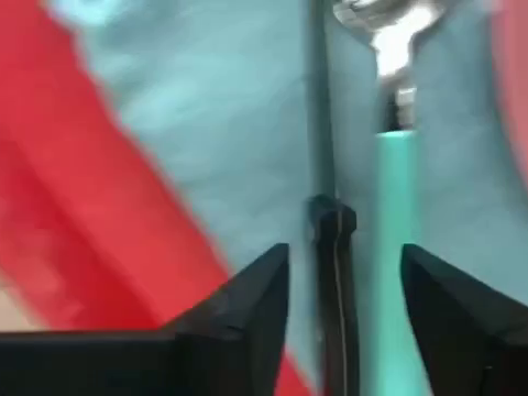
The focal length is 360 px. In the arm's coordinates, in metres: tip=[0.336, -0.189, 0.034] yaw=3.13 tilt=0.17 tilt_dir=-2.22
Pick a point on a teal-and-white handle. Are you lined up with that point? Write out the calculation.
Teal-and-white handle: pixel (399, 378)
Where the gripper would land: (341, 242)
Offset right in the picture ≈ 0.024 m
Offset up in the picture ≈ -0.058 m
Picture right, in the arm's axes = (cos(yaw), sin(yaw)) = (cos(3.13), sin(3.13)) = (-1.000, 0.012)
Picture up, in the arm's axes = (-sin(yaw), cos(yaw)) = (-0.012, -1.000)
Move = offset right * picture right + offset up * picture up = 0.024 * (-1.000, 0.012) + (-0.058) * (-0.012, -1.000) = (-0.023, 0.058) m
Goal = tip + move = (0.336, -0.189) + (-0.023, 0.058) = (0.313, -0.131) m
Distance to move = sqrt((-0.023)^2 + 0.058^2) = 0.062 m
Lined up (within 0.02 m)? 0.062 >= 0.02, so no
